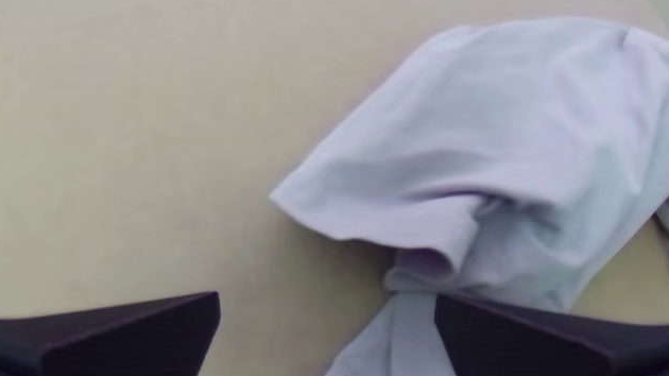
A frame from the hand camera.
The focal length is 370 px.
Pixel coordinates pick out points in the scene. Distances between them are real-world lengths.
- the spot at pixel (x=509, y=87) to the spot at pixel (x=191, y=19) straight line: 217 mm.
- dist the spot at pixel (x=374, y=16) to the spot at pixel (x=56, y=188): 250 mm.
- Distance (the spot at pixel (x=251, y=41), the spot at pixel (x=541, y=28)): 200 mm.
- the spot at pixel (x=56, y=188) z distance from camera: 174 mm.
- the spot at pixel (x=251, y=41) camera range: 231 mm.
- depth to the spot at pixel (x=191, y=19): 232 mm.
